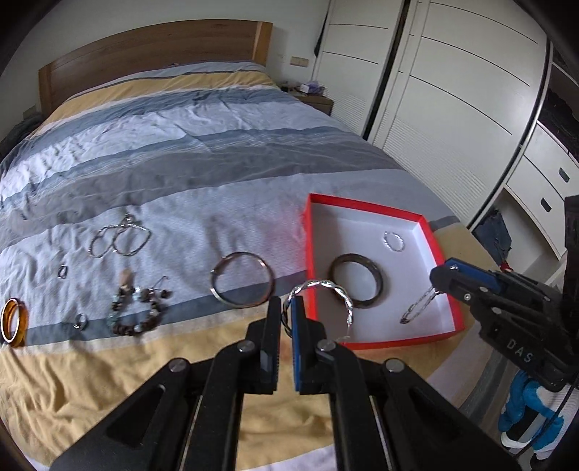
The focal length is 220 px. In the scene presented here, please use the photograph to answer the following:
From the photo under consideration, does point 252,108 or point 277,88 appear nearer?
point 252,108

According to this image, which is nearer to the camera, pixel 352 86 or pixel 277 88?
pixel 277 88

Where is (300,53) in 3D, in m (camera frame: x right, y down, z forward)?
(0.122, -1.629, 1.378)

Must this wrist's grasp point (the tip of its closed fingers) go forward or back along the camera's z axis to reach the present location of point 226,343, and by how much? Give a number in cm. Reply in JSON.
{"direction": "forward", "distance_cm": 6.1}

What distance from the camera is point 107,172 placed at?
0.332 m

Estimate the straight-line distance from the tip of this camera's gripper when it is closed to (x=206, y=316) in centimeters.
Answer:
11.7

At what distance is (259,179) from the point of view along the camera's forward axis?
360 mm

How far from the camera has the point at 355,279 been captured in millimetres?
269

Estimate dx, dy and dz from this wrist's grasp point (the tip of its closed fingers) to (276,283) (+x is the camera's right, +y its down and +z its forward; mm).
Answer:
(-11, 10, 117)

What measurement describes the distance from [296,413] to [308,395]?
21 millimetres

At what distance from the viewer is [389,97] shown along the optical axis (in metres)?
1.063

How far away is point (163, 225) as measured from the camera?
268 mm

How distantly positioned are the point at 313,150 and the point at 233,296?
15.59 inches

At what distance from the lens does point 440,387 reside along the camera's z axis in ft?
0.570

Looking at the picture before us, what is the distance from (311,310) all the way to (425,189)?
0.483 meters

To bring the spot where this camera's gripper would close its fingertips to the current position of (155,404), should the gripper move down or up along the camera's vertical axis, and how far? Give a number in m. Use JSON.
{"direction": "down", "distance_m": 0.019}

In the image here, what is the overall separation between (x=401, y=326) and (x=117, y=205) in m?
0.444

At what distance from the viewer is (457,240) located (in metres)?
0.363

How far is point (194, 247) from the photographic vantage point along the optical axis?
254 millimetres

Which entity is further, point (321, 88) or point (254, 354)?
point (321, 88)

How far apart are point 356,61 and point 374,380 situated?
5.855 feet

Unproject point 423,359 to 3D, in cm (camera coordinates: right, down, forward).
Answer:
(16.2, 13.7, 20.1)

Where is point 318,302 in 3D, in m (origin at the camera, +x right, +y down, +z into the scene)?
(0.036, 0.065, 0.239)

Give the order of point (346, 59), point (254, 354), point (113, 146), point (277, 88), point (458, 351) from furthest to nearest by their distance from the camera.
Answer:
point (346, 59), point (277, 88), point (113, 146), point (458, 351), point (254, 354)

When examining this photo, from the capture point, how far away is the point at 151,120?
537mm

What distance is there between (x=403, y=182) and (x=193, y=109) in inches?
27.68

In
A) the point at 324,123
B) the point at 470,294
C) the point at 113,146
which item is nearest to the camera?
the point at 470,294
